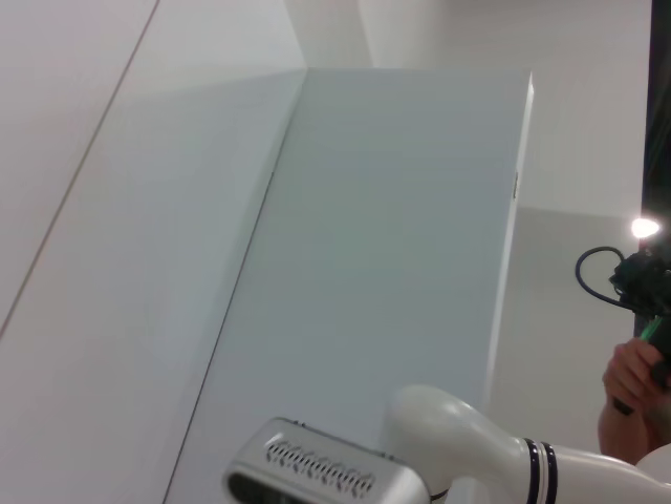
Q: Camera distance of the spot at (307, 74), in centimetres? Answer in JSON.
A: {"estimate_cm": 123.7}
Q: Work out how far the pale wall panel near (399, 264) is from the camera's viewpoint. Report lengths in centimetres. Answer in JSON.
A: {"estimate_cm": 95.4}
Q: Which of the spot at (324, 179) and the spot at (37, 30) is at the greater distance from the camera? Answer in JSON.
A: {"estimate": "spot at (324, 179)"}
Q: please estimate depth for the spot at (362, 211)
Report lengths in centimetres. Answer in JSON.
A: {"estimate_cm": 102.6}
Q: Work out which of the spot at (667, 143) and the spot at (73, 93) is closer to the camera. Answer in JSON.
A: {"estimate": "spot at (73, 93)"}
